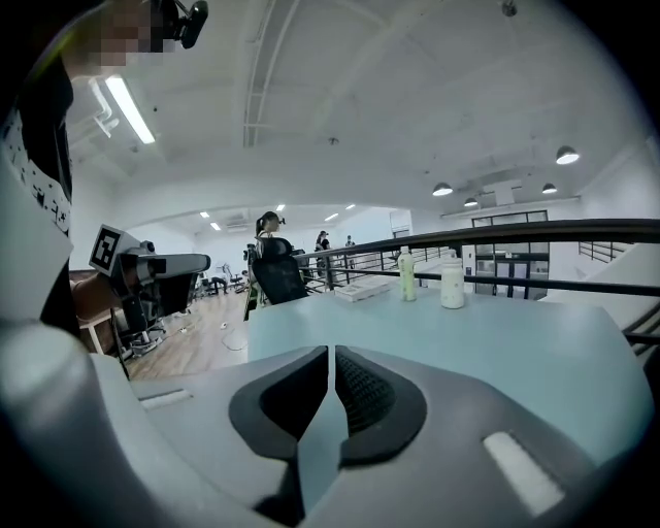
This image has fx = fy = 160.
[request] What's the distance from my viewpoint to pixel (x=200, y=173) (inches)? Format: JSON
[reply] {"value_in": 84.5}
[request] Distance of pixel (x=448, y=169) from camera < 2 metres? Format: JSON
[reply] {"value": false}
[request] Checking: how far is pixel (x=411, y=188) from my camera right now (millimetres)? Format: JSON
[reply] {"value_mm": 4411}
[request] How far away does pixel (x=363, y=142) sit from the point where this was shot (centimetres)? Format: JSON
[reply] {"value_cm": 298.9}
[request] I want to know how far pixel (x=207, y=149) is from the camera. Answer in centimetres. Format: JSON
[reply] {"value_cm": 207.2}
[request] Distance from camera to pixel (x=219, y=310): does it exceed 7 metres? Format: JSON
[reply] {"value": false}
